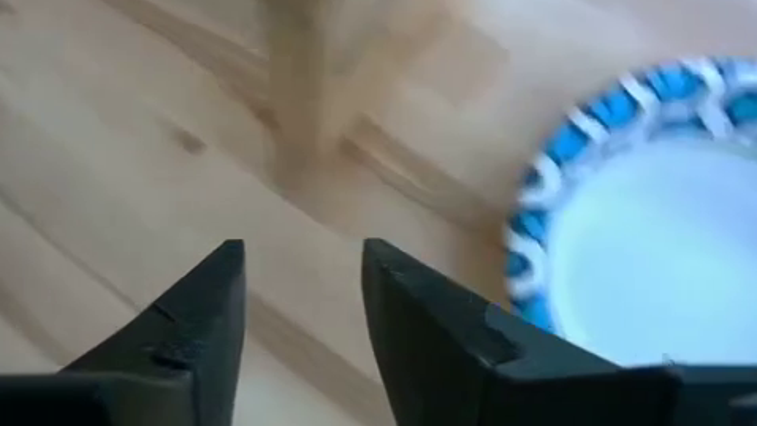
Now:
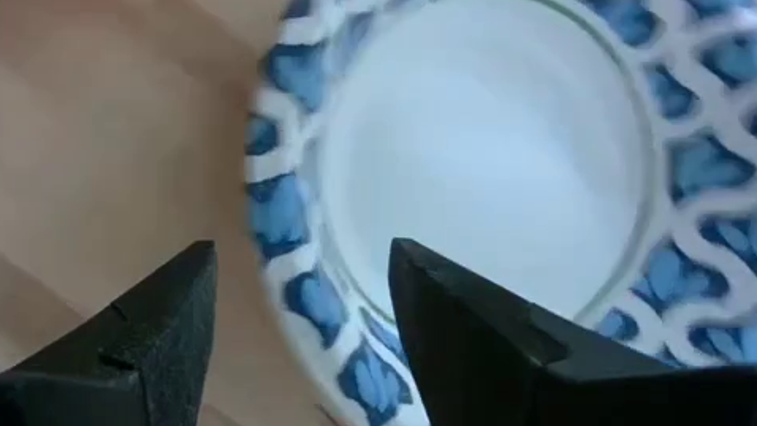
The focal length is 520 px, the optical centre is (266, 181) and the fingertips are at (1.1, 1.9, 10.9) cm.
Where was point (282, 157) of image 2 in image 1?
[534, 278]
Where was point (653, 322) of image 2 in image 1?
out of view
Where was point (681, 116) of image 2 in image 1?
out of view
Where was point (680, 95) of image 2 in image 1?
out of view
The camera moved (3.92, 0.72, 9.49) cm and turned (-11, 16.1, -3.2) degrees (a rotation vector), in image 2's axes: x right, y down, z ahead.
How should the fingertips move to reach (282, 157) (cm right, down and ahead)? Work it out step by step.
Match in image 1: (534, 278)
Lens distortion: small
Corrected for the turn = (534, 278) rotated by (11, -16.1, 3.2) degrees = (363, 182)
Shift in x = 363 - 282 = 81 px
Pixels from centre = 363 - 266 = 97 px
Depth = (focal length · move right - pixels from centre · move ahead) / shift = (520 · 3.92 - 97 · 9.49) / 81 = (2038.4 - 920.53) / 81 = 1117.87 / 81 = 13.8 cm
Right of the camera = (x - centre x) · depth / focal length = (282 - 266) · 13.8 / 520 = 0.4 cm
Down from the camera = (y - centre y) · depth / focal length = (157 - 181) · 13.8 / 520 = -0.6 cm
Offset = (right, down, depth) - fingertips = (0.4, -0.6, 13.8) - (1.1, 1.9, 10.9) = (-0.7, -2.5, 2.9) cm
Is that point where the fingertips would close? no
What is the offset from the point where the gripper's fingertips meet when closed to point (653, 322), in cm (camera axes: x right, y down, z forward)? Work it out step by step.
Match in image 1: out of view, so can't triangulate
Depth ≈ 17.6 cm
Right of the camera ≈ 13.3 cm
Down from the camera ≈ 4.9 cm
Offset = (right, down, depth) - fingertips = (13.3, 4.9, 17.6) - (1.1, 1.9, 10.9) = (12.2, 3.0, 6.7) cm
Is that point where the fingertips would close? no
